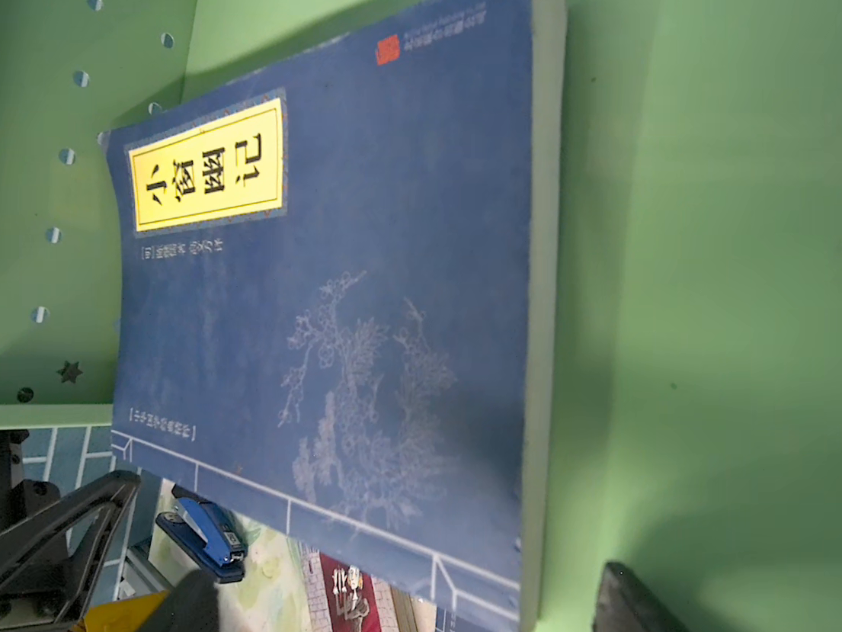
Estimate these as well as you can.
Question: lateral offset of the dark blue book at (x=336, y=199) from the gripper fingers (inches)? Leave out the unit. Positive means right.
Answer: -0.6

Question: The dark blue book at (x=336, y=199): still ahead of the fingertips after they advance 5 inches in the direction they face? True or false?
Answer: False

